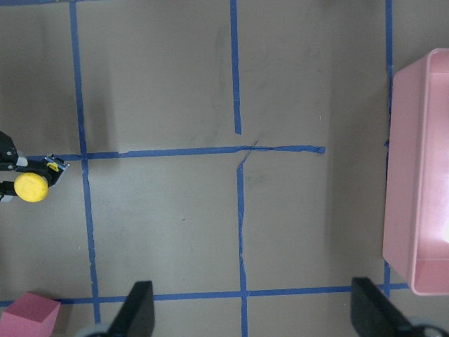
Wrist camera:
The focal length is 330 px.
Still short of the yellow cap after the jaws advance 40 centimetres straight ahead? (yes/no)
No
does the gripper need to shift left to line up with the yellow cap
(yes/no)
Yes
My hand camera: how far up or down to the yellow cap from my aim?
1.4 centimetres up
